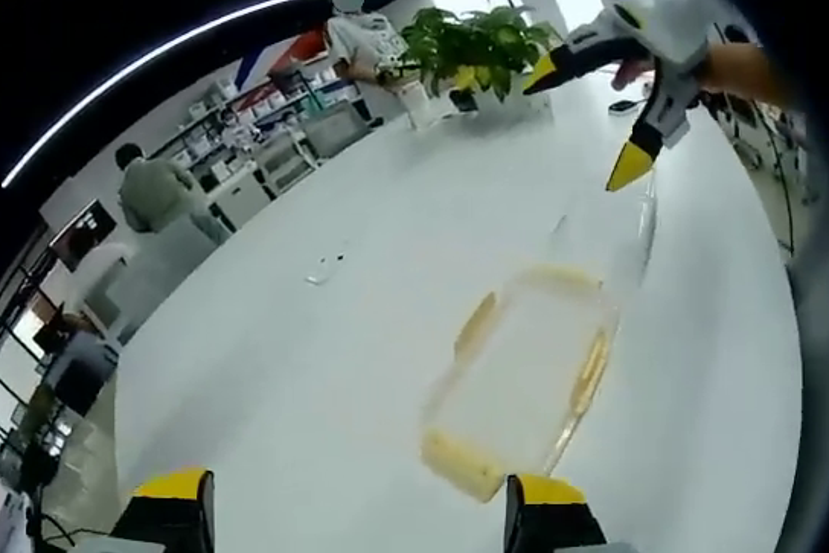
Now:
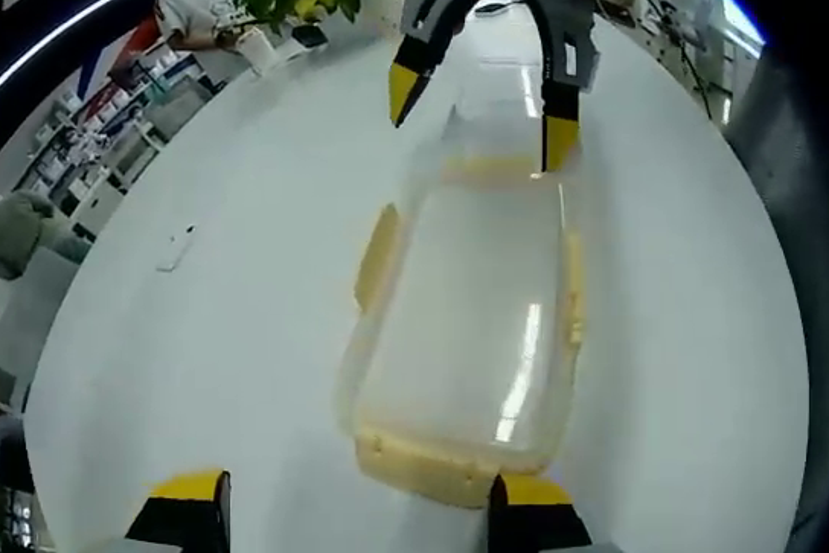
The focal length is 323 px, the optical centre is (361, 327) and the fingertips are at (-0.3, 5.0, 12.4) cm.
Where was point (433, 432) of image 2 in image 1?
[474, 443]
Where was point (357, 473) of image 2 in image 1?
[420, 468]
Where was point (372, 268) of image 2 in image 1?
[469, 333]
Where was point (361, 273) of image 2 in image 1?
[460, 335]
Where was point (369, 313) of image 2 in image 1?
[459, 361]
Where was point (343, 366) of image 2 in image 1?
[431, 390]
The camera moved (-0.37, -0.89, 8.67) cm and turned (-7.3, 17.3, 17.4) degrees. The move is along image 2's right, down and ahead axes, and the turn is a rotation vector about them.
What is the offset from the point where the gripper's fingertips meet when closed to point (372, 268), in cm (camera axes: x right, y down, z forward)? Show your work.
Match in image 1: (469, 333)
Lens distortion: too large to triangulate
Depth ≈ 15.8 cm
Right of the camera = (x − centre x) × depth ÷ focal length = (372 − 361) × 15.8 ÷ 323 = 0.5 cm
Down from the camera = (y − centre y) × depth ÷ focal length = (268 − 327) × 15.8 ÷ 323 = -2.9 cm
Offset = (right, down, depth) − fingertips = (0.5, -2.9, 15.8) − (-0.3, 5.0, 12.4) = (0.8, -7.9, 3.4) cm
Between the fingers? no
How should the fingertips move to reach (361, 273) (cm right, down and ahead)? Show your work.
Match in image 1: (460, 335)
Lens distortion: small
Without the rotation = (460, 335) rotated by (7.3, -17.3, -17.4) degrees = (353, 280)
Shift in x = 353 − 361 = -8 px, too small to triangulate
Depth ≈ 15.1 cm
Right of the camera = (x − centre x) × depth ÷ focal length = (361 − 361) × 15.1 ÷ 323 = 0.0 cm
Down from the camera = (y − centre y) × depth ÷ focal length = (273 − 327) × 15.1 ÷ 323 = -2.5 cm
Offset = (right, down, depth) − fingertips = (0.0, -2.5, 15.1) − (-0.3, 5.0, 12.4) = (0.3, -7.5, 2.7) cm
Between the fingers? no
